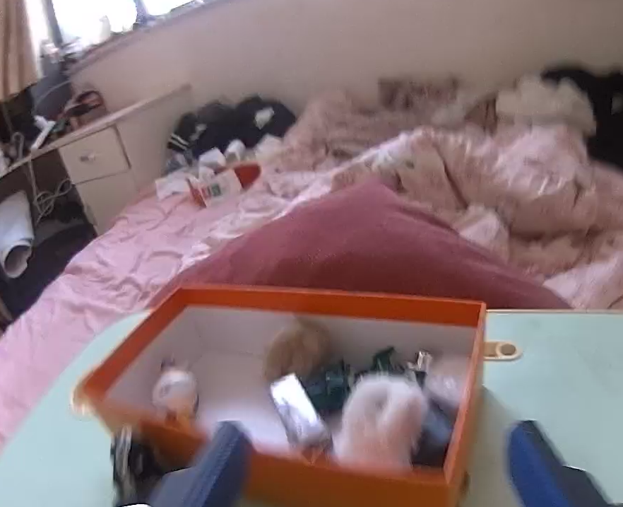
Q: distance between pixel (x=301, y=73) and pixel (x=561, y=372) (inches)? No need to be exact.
52 in.
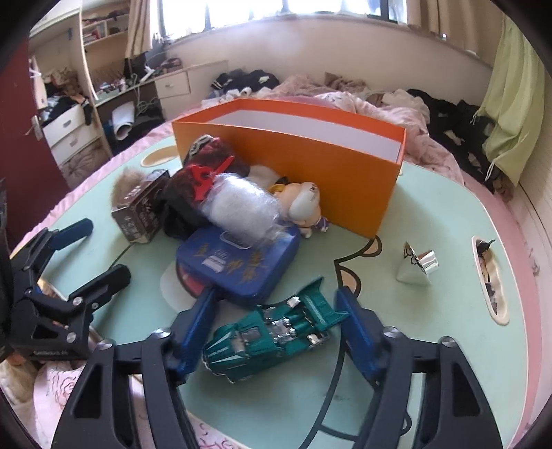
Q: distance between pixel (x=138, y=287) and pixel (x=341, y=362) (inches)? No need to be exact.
6 in.
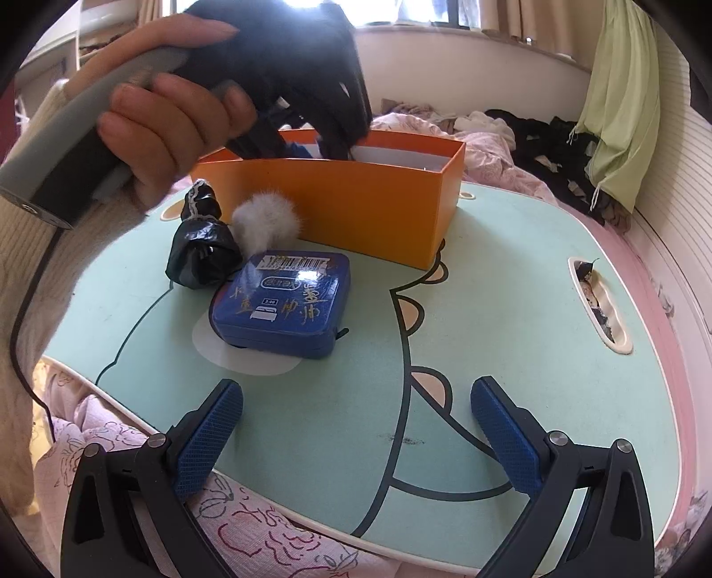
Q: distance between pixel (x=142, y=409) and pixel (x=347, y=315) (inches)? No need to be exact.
5 in.
